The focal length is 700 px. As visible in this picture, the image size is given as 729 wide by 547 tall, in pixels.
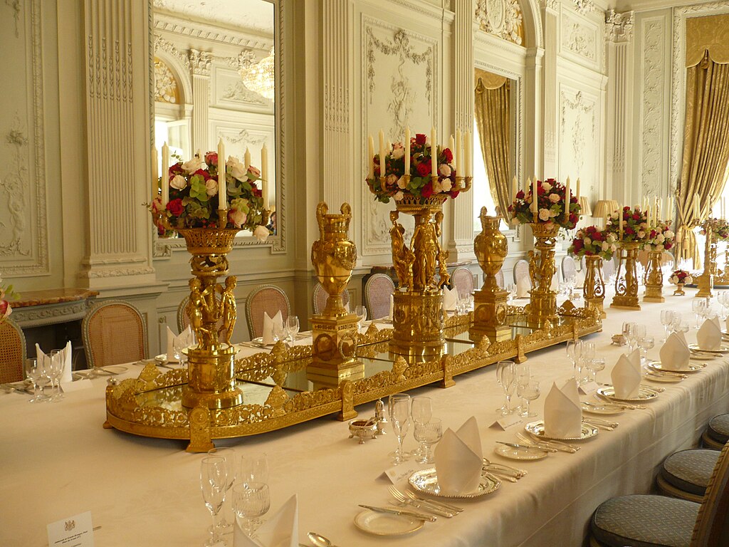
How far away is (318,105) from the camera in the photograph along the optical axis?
6.02 m

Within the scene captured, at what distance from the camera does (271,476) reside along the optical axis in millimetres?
1727

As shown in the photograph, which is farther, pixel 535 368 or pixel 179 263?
pixel 179 263

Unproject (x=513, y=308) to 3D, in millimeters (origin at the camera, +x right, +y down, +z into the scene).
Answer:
(874, 206, 4102)

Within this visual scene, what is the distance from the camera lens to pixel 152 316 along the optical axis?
16.2 ft

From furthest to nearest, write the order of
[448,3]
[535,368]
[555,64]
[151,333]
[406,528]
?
[555,64] → [448,3] → [151,333] → [535,368] → [406,528]

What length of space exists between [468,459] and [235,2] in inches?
188

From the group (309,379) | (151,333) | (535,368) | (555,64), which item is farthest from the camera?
(555,64)

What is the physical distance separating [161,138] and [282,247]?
1425mm

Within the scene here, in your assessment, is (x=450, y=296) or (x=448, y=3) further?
(x=448, y=3)

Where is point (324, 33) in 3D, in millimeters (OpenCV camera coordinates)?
(-336, -2037, 5953)

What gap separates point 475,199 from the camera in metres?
8.82

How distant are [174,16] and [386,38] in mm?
2318

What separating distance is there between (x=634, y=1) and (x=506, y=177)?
152 inches

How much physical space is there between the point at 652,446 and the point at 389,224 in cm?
475

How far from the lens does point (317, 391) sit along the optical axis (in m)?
2.15

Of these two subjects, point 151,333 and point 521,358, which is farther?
point 151,333

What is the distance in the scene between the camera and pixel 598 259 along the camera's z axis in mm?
4512

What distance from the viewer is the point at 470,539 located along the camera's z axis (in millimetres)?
1422

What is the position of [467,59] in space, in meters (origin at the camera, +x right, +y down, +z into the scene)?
(1.14, -2.36, 7.73)

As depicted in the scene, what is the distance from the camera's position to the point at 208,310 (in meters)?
2.13

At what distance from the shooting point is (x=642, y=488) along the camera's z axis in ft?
7.75

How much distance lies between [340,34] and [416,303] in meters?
3.87
